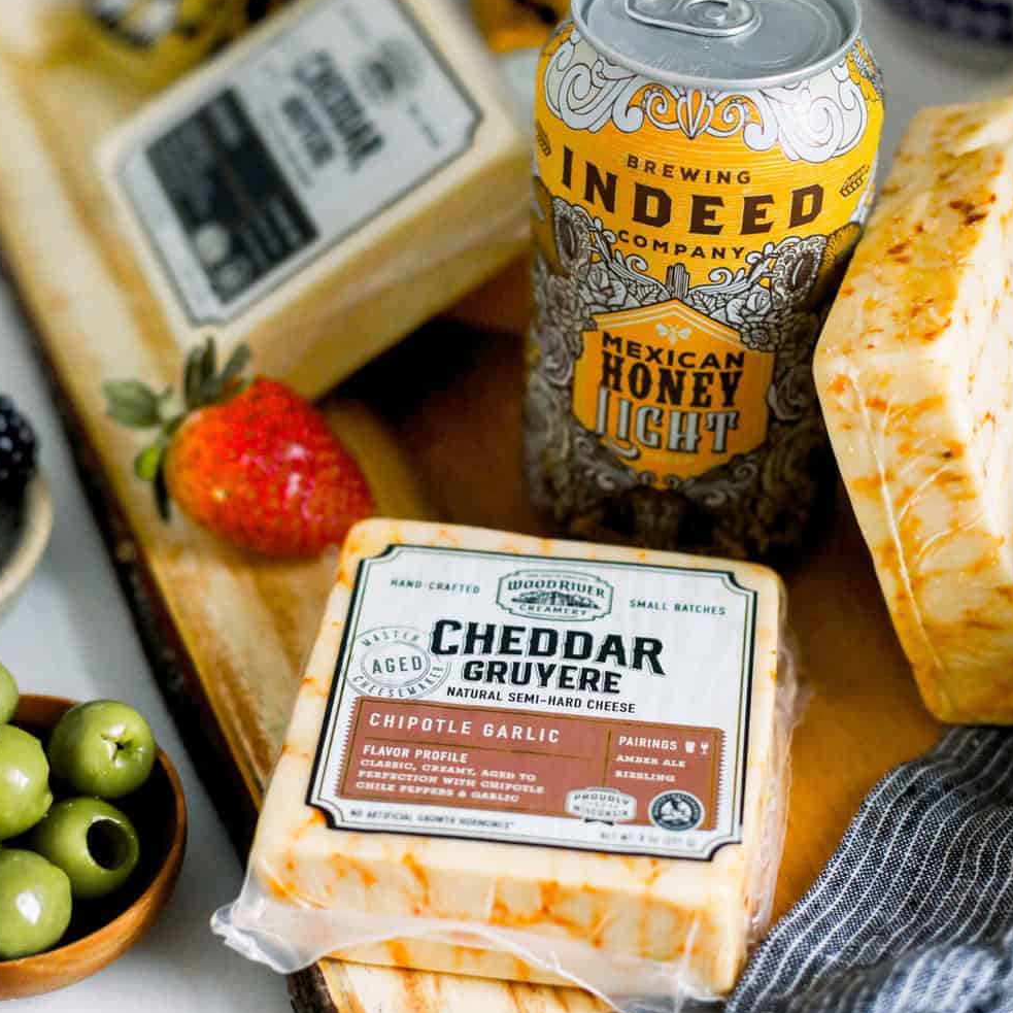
Can you tell how far the partially visible beer can @ [695, 240] is from the camera? Roughly 575 mm
Determine the distance from the block of cheese @ [975, 407] to the cheddar gruyere cheese package @ [532, 771]. Roughly 105 mm
What's the camera's distance to the silver can lid @ [713, 8]? Roughly 586 mm
